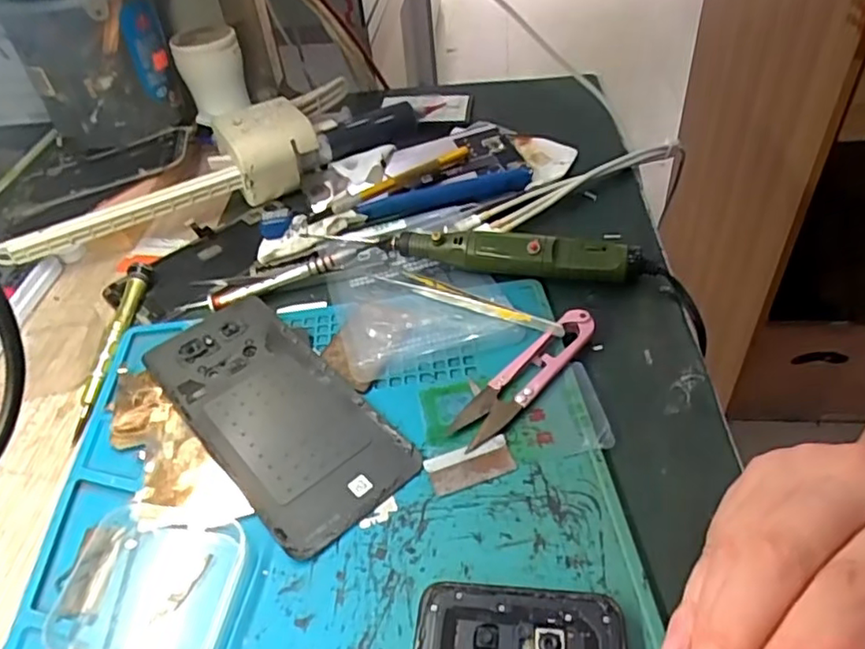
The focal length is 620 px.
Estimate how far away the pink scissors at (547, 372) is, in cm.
31.1
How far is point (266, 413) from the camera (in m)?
0.311
